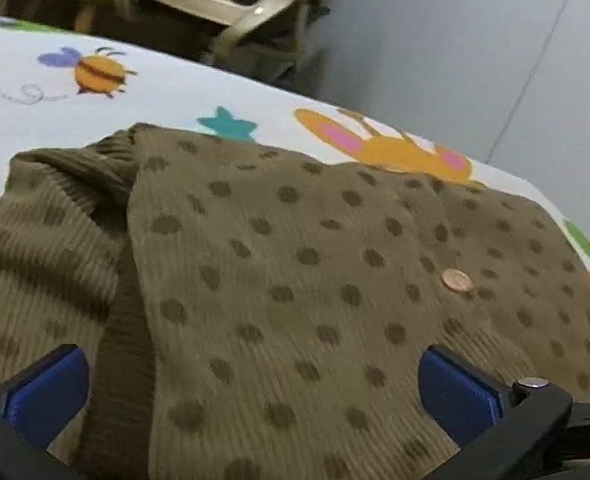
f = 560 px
Q1. How far away does the spot at (348,85) sit from the point where this was shot in feet? Format: JSON
A1. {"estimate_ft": 4.9}

Q2. How far would I have to move to get from the spot at (339,57) to the spot at (393,340) in a straight line in feet? Format: JSON
A2. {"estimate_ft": 4.7}

Q3. how far away is the spot at (478,413) from the camera in this shot
(Unit: feet) Format: JSON
A3. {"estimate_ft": 0.4}

Q4. What's the distance between the spot at (184,476) and the spot at (396,69) in feet? Format: JSON
A4. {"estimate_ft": 4.3}

Q5. does the spot at (184,476) exceed 1 ft in distance from the camera
Format: JSON
A5. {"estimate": false}

